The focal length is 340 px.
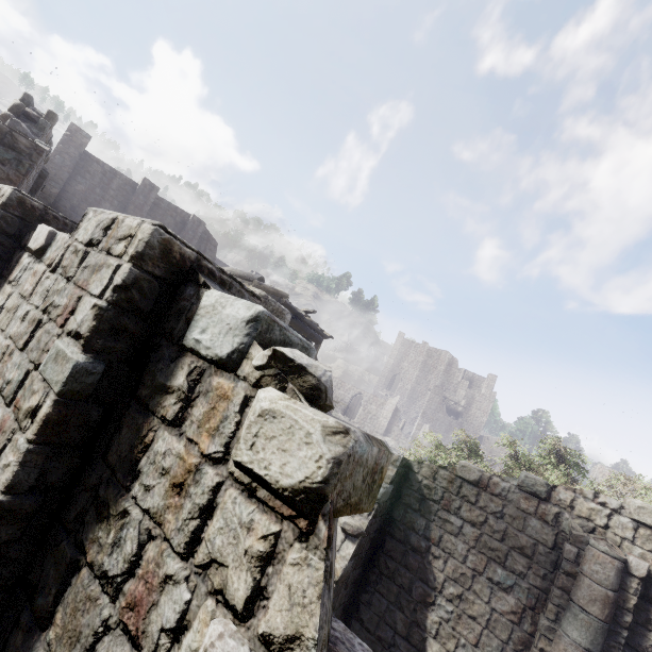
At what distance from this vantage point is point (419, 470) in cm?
999

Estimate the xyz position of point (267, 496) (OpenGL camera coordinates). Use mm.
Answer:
(-294, -856, -1691)

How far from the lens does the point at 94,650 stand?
1823 millimetres

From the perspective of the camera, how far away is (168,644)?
64.6 inches

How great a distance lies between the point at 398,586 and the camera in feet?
30.1

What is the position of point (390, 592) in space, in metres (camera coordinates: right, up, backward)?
(1.76, -7.28, -9.19)

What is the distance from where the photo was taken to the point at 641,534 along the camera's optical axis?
7509 mm

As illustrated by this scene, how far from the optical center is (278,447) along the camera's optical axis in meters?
1.72

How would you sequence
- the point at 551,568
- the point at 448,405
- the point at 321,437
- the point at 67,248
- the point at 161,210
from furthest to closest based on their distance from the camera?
1. the point at 448,405
2. the point at 161,210
3. the point at 551,568
4. the point at 67,248
5. the point at 321,437

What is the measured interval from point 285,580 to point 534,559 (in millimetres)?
9528

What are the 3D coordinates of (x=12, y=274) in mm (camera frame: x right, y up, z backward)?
(-4377, 703, -4707)

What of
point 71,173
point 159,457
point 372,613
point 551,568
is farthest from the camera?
point 71,173

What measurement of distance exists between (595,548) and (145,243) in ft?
33.8

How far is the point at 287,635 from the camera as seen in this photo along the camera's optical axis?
141 centimetres

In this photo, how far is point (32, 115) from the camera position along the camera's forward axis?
848 centimetres

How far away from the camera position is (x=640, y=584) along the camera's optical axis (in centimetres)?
705

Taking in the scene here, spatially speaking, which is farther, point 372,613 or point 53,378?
point 372,613

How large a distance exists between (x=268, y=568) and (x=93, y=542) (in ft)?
4.44

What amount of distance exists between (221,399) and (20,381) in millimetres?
1702

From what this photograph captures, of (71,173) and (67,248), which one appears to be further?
(71,173)

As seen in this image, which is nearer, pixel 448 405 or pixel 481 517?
pixel 481 517

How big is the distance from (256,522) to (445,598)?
9782 mm

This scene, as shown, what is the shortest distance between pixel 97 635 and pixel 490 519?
9.49m
